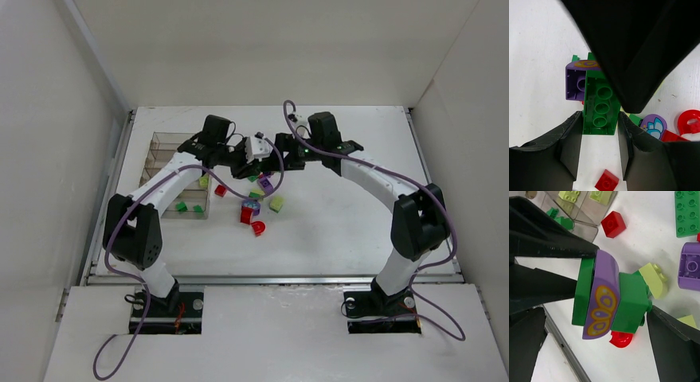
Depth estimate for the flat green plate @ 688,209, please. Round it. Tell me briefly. Close to 26 cm.
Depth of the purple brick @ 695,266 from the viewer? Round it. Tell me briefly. The purple brick @ 695,266 sits about 24 cm away.
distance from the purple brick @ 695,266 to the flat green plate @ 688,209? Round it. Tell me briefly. They're about 8 cm apart.
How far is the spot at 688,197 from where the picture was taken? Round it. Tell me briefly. About 25 cm from the camera.
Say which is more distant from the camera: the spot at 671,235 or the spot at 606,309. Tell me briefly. It would be the spot at 671,235.
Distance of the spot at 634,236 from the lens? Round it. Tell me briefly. Estimated at 32 cm.
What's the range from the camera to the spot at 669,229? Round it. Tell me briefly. Looks like 28 cm.
